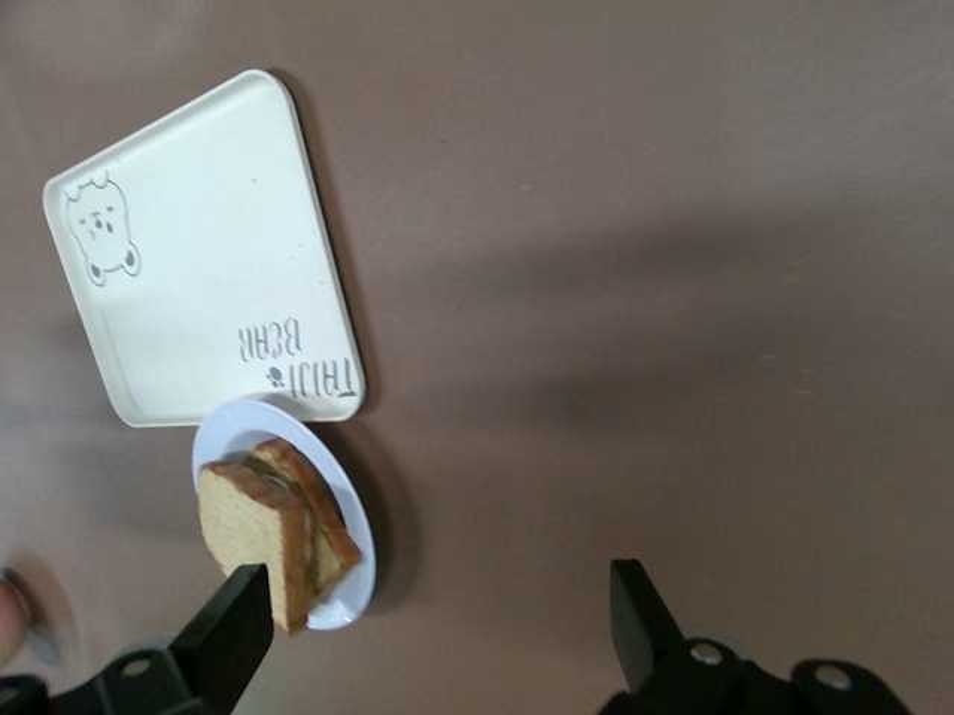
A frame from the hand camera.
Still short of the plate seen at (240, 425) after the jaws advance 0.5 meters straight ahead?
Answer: Nope.
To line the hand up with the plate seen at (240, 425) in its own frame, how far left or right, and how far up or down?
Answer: It's 19.2 centimeters left and 3.5 centimeters down in the gripper's frame.
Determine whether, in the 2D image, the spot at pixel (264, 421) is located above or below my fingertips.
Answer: In the 2D image, the spot at pixel (264, 421) is above the fingertips.
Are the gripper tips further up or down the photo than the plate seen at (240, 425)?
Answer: The gripper tips are further down in the photo.
